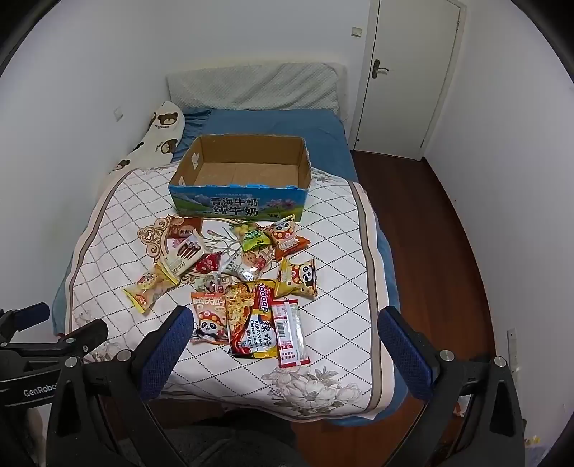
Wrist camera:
[request] So how far away from us is the biscuit-stick box located at (186, 257) in this picture?
A: 109.6 cm
B: 54.0 cm
[reply] B: 54.0 cm
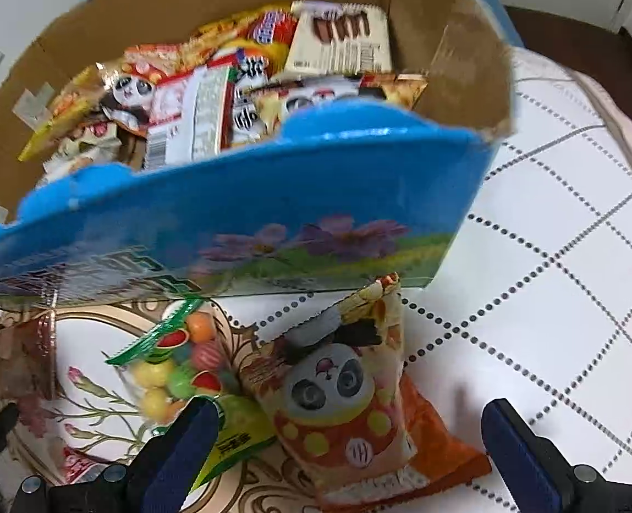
[request] So how far away from us is the box located at (218, 241) in this picture?
A: 10.7 cm
B: 5.6 cm
[reply] A: 10.7 cm
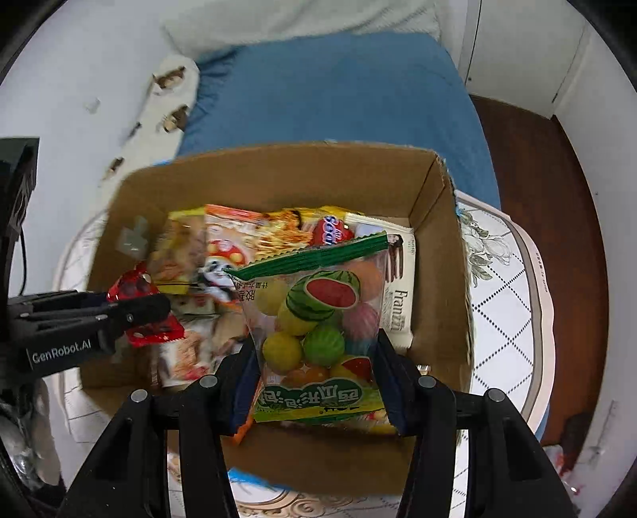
[request] So how far away from us is the candy bag located at (318, 319) in this picture?
A: 4.2 cm
B: 6.3 cm
C: 2.8 cm
D: 9.4 cm
[reply] D: 9.4 cm
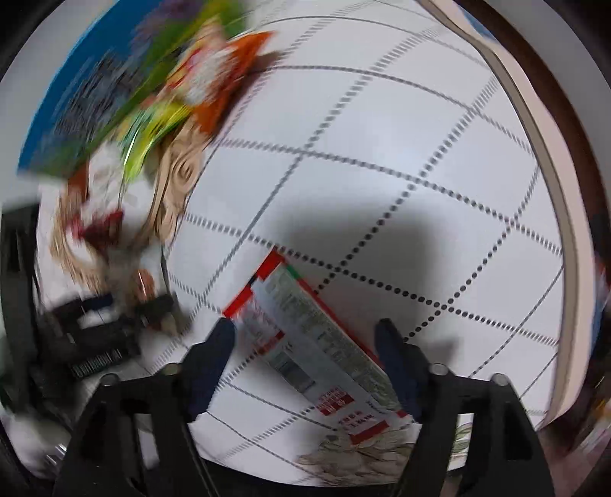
[request] So how far away from us is point (161, 200) in this picture?
A: 16.2 cm
B: 26.0 cm
[reply] A: 16.2 cm
